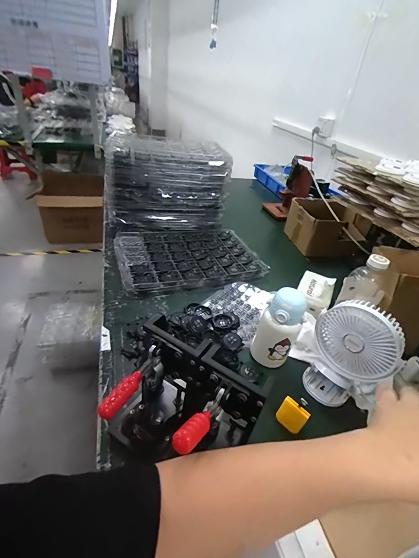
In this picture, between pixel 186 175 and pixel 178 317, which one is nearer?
pixel 178 317

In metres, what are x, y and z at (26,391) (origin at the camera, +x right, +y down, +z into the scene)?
(-0.860, 0.528, 1.349)

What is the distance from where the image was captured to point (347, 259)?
1086 mm

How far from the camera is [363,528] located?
0.30m

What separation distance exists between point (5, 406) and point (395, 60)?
2338 mm

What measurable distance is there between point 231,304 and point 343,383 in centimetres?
33.0

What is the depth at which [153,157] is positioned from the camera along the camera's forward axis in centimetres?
102.7

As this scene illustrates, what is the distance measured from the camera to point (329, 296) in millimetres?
788

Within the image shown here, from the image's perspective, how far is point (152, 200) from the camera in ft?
3.52

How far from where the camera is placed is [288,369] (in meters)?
0.64

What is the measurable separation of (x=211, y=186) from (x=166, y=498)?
1.01 m

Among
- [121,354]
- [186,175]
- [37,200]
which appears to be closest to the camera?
[121,354]

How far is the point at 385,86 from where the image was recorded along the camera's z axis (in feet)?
4.41

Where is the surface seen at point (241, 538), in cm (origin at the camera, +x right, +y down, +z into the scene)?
(2.7, 22.4, 24.7)

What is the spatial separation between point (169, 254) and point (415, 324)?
68.4 cm

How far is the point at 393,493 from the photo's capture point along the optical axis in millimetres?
241

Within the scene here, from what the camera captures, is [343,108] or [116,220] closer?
[116,220]

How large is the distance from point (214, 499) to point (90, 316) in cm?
136.2

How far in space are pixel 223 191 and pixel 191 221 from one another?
0.17m

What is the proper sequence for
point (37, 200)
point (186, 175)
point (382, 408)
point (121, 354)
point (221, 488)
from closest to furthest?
point (221, 488) < point (382, 408) < point (121, 354) < point (186, 175) < point (37, 200)

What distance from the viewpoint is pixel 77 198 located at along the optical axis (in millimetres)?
2248

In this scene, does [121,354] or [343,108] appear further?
[343,108]

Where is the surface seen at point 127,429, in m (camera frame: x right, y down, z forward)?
(-0.135, 0.249, 0.474)
